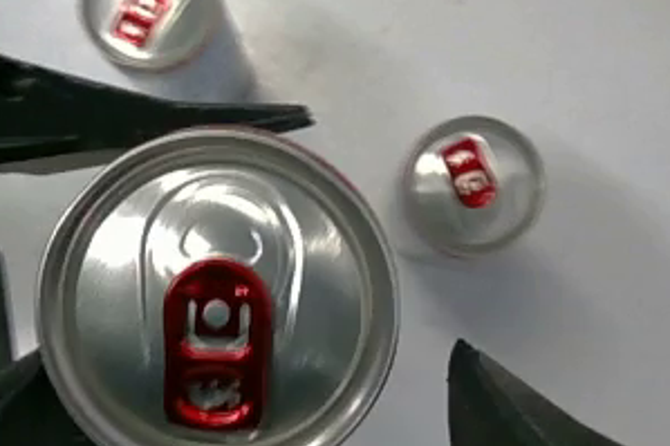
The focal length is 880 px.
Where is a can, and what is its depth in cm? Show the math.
Position in the image: (218, 312)
Edges: (39, 308), (397, 308)
Size in pixels = 397 - 39 = 358 px
Physical size ~ 5.1 cm
Depth = focal length * physical size / size in pixels = 880 * 5.1 / 358 = 12.5 cm
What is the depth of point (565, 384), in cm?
44.4
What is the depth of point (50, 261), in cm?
12.7
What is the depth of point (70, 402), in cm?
12.7
